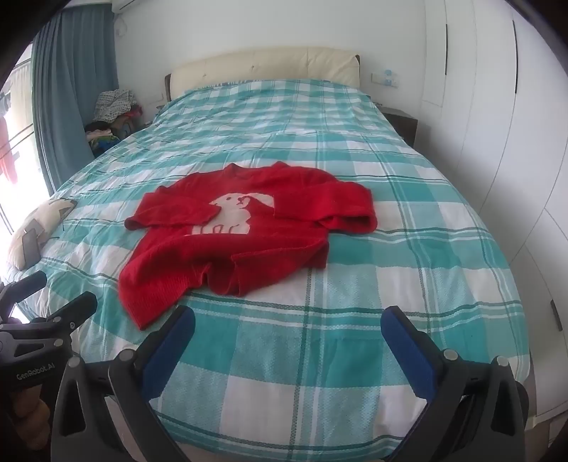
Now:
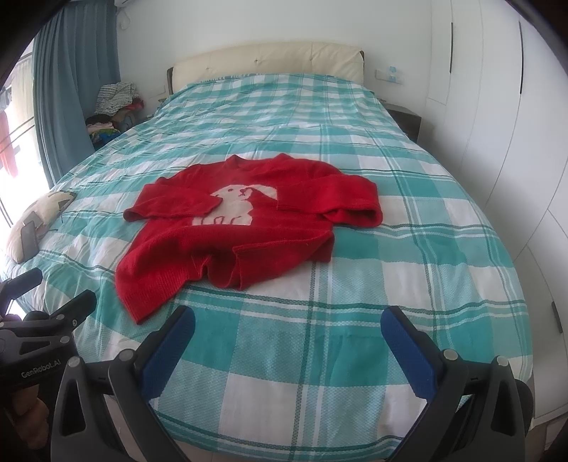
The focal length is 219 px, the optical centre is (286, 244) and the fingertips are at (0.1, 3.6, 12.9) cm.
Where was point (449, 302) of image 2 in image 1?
[443, 305]
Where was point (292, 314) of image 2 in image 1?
[288, 318]
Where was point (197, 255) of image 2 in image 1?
[197, 263]
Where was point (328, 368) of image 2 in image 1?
[324, 369]
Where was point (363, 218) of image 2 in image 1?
[358, 224]
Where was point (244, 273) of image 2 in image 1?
[242, 280]
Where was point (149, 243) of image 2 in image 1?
[150, 252]
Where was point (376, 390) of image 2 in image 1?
[370, 390]
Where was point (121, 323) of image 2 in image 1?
[125, 329]
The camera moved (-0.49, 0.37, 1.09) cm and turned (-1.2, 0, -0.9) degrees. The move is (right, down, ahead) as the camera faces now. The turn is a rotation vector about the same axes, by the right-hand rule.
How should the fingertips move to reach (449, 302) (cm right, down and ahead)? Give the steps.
Match in image 1: (443, 305)
Lens distortion: too large to triangulate
Depth by eye ≈ 23.3 cm
Right of the camera ≈ 22.7 cm
Down from the camera ≈ 8.1 cm
From the fingertips = (right, down, depth) − fingertips = (22.7, 8.1, 23.3) − (0.1, 3.6, 12.9) = (22.6, 4.5, 10.4) cm
Would closing now pinch that exact spot? no
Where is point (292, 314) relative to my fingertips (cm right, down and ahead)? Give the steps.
Match in image 1: (288, 318)
Lens distortion: small
With the camera's turn undone = (288, 318) rotated by (1.2, 0, 0.9) degrees = (287, 313)
Disparity in x = 287 − 292 = -5 px, too small to triangulate
Depth by eye ≈ 24.0 cm
Right of the camera ≈ 0.7 cm
Down from the camera ≈ 7.9 cm
From the fingertips = (right, down, depth) − fingertips = (0.7, 7.9, 24.0) − (0.1, 3.6, 12.9) = (0.6, 4.3, 11.1) cm
Would closing now pinch that exact spot? no
